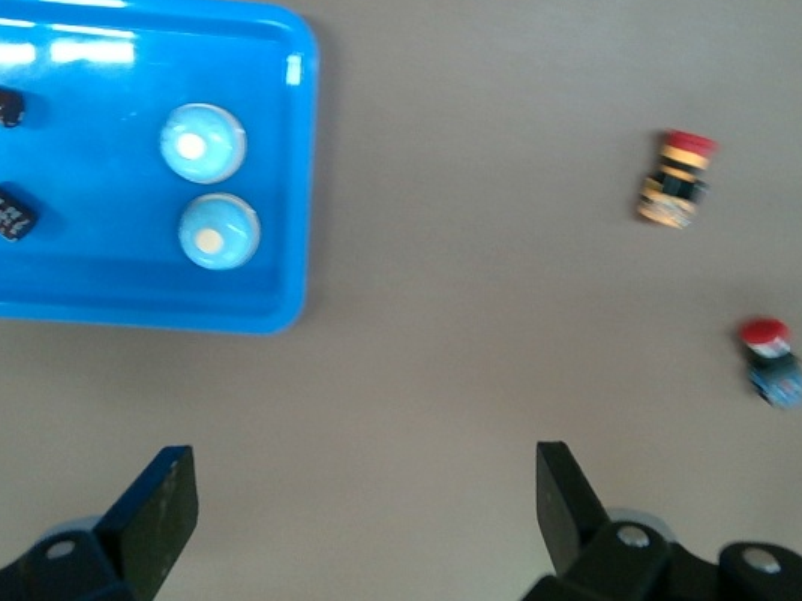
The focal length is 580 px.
Should the TCP slide left or right to align with the tray at (102, 62)?
left
Looking at this wrist-camera photo, should the end effector go up or down to be pointed right at the tray at (102, 62)?
up
